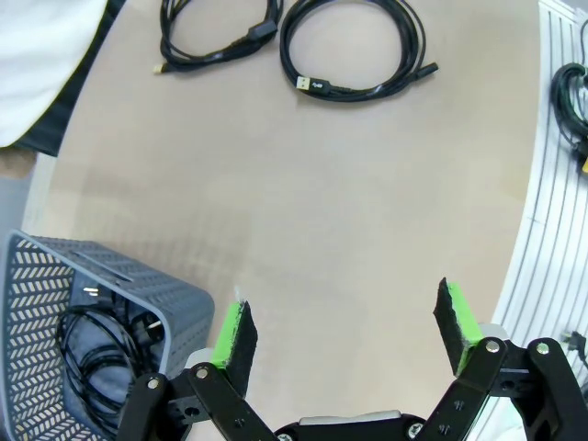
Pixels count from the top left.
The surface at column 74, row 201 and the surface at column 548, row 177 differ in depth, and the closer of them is the surface at column 74, row 201.
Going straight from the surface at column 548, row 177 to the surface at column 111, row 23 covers 29.4 inches.
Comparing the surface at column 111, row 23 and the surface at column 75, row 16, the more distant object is the surface at column 111, row 23.
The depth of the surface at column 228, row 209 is 13.9 inches.
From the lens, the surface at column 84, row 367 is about 14.1 inches away.
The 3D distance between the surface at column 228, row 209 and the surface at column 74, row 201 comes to 8.9 inches.
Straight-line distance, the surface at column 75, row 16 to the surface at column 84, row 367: 19.3 inches.
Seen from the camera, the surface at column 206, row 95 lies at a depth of 14.2 inches.
